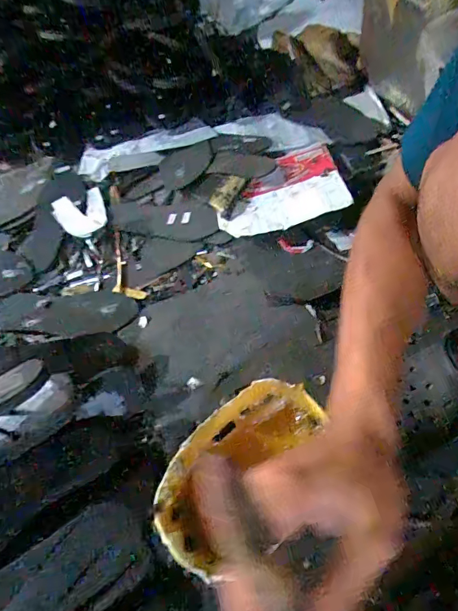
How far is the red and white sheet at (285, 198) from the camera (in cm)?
76.4
